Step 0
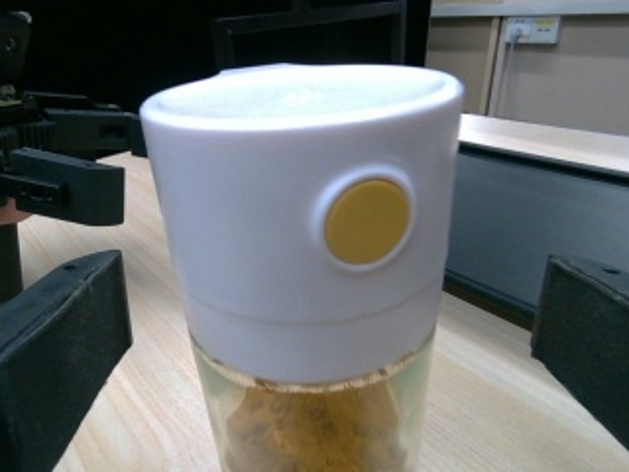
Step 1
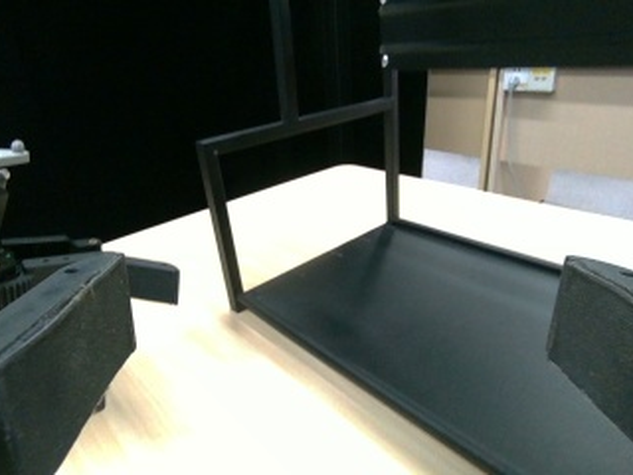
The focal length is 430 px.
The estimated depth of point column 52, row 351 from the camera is 6.4 cm.
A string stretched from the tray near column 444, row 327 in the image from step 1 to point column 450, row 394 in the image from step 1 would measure 6.2 cm.
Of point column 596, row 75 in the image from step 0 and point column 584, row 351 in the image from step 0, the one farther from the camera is point column 596, row 75 in the image from step 0.
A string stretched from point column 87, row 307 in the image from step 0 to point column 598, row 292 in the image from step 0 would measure 8.9 cm.
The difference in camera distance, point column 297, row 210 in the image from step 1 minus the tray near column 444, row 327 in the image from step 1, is 22.4 cm.
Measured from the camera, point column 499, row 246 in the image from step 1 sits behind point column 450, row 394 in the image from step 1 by 13.3 cm.
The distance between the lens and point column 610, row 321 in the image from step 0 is 7.4 cm.
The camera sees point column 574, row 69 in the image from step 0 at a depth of 130.9 cm.
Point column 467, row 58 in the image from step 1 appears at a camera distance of 29.5 cm.
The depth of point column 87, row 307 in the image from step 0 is 7.4 cm.
